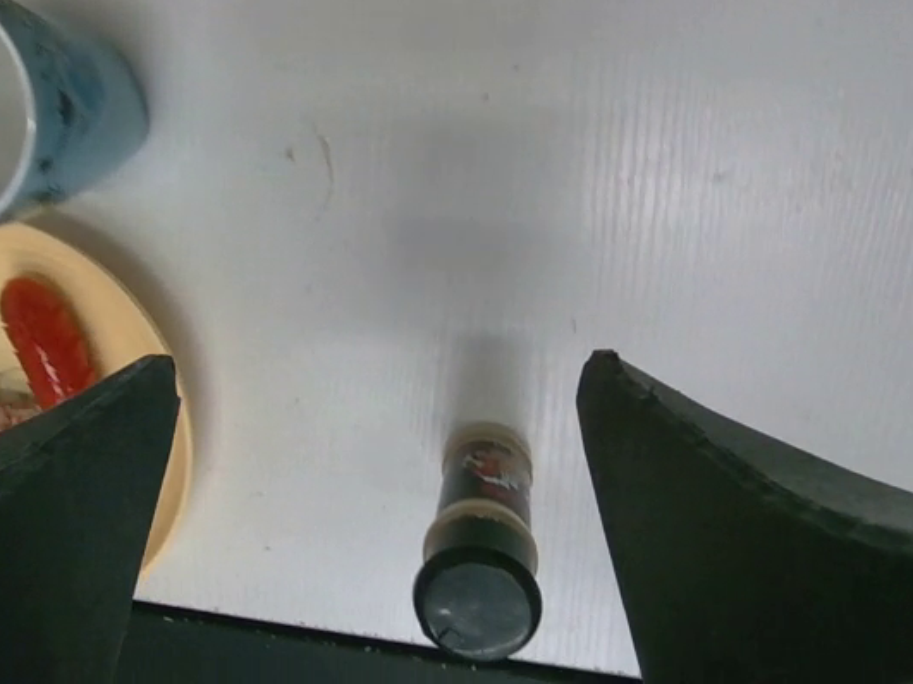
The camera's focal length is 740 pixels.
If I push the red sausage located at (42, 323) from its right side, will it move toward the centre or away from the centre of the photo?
away from the centre
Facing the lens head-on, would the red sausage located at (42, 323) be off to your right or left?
right
